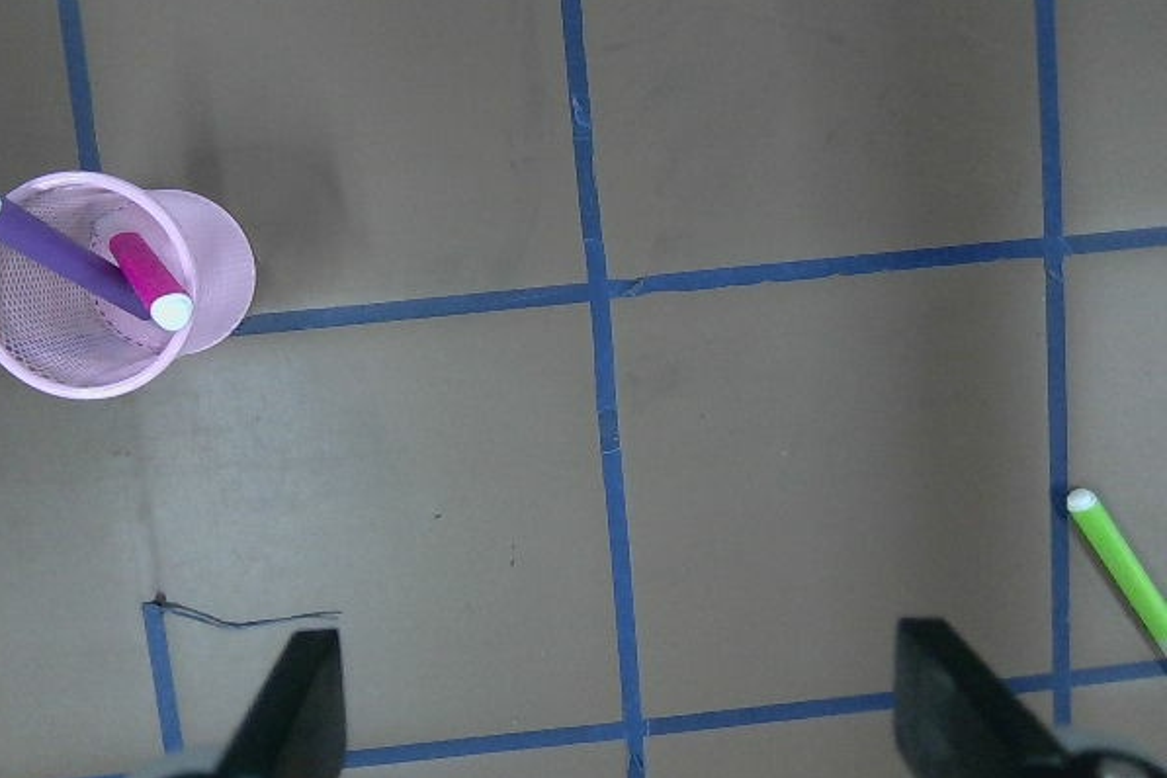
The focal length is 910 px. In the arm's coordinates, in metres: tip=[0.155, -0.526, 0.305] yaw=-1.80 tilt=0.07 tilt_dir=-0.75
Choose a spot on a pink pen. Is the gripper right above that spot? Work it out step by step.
Pink pen: at (161, 292)
Spot straight below the gripper: (550, 398)
Gap right in the picture: about -0.154 m
Gap up in the picture: about 0.061 m
Picture right, in the arm's axes = (cos(yaw), sin(yaw)) = (cos(-1.80), sin(-1.80)) = (-0.227, -0.974)
Picture up, in the arm's axes = (-sin(yaw), cos(yaw)) = (0.974, -0.227)
Move = gap right * picture right + gap up * picture up = -0.154 * (-0.227, -0.974) + 0.061 * (0.974, -0.227) = (0.094, 0.136) m
New position = tip + move = (0.155, -0.526) + (0.094, 0.136) = (0.249, -0.390) m
Length of the move = sqrt(0.094^2 + 0.136^2) = 0.165 m
Lined up (within 0.02 m)? 0.165 >= 0.02, so no
